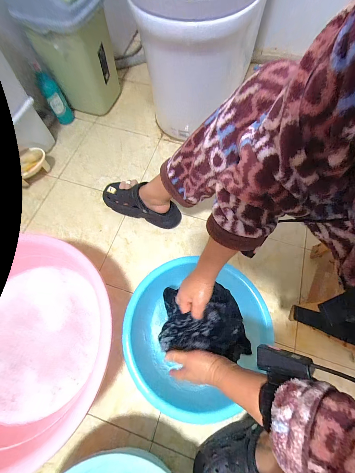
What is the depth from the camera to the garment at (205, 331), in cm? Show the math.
Edges: (158, 341), (250, 341)
True size parallel to the image plane: about 21.6 cm
Apparent size = 250 - 158 = 92 px
Focal length: about 200 px
Depth = focal length * true size / apparent size = 200 * 21.6 / 92 = 47.0 cm
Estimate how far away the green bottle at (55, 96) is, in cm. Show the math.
Edges: (36, 67), (70, 124)
True size parallel to the image plane: about 26.7 cm
Apparent size = sqrt((70 - 36)^2 + (124 - 67)^2) = 66 px
Depth = focal length * true size / apparent size = 200 * 26.7 / 66 = 80.9 cm
